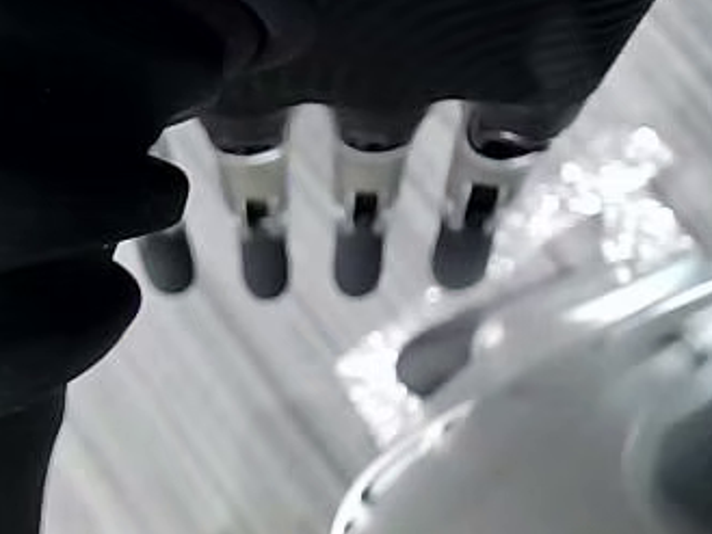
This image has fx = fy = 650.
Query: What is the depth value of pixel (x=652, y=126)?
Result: Maybe 24.4 inches.
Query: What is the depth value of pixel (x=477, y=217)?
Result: Maybe 6.0 inches.
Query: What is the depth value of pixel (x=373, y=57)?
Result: Maybe 3.5 inches.
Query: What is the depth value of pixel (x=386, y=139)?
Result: Maybe 4.9 inches.
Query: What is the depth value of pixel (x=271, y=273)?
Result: Maybe 7.1 inches.
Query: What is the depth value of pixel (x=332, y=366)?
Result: Maybe 24.8 inches.
